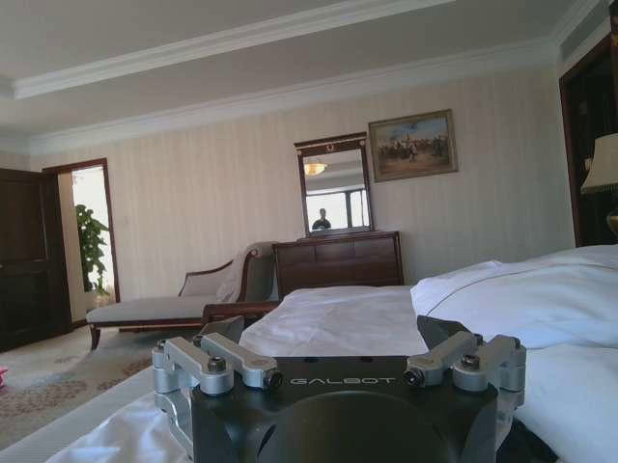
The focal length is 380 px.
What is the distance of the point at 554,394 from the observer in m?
0.404

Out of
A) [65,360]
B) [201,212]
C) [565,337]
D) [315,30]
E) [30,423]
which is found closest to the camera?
[565,337]

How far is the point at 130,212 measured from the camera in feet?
14.440

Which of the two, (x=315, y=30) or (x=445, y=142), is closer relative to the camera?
(x=315, y=30)

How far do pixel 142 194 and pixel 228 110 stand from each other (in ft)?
4.553

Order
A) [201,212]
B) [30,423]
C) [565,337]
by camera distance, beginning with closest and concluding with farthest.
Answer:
[565,337] → [30,423] → [201,212]

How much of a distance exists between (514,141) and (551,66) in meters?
0.736

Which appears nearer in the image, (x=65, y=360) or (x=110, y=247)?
(x=65, y=360)

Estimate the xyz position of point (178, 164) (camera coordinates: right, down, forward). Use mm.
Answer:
(-1485, -806, 4264)

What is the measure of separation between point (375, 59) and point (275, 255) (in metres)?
2.040

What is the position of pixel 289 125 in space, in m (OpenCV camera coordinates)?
(-0.223, -1.156, 3.984)

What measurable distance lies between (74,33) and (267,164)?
6.373 ft

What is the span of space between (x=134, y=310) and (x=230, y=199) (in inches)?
57.79

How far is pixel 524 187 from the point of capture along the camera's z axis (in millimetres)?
3505

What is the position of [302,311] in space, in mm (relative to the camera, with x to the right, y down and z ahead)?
(-29, 281, 1430)

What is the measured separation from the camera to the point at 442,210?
366.6cm

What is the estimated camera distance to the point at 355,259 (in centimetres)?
337.3

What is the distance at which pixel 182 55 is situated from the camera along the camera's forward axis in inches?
122.95

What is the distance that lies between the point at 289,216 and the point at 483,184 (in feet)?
6.305

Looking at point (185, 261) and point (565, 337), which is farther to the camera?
point (185, 261)

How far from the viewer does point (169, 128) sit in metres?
4.279

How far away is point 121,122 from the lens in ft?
14.435

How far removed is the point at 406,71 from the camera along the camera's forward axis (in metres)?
3.714
